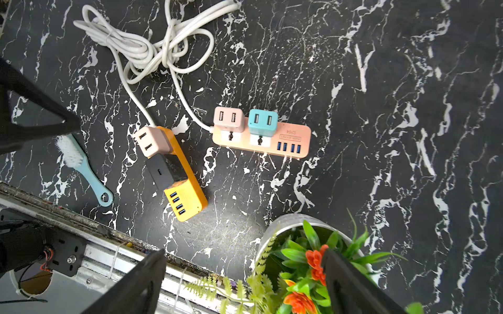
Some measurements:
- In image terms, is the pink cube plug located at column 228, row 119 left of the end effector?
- yep
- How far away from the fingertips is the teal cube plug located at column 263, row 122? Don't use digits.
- eighteen centimetres
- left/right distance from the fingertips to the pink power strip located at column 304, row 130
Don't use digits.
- nine centimetres right
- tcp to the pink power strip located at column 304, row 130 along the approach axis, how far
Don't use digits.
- twenty-one centimetres
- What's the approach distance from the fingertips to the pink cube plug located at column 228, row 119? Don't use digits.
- eighteen centimetres
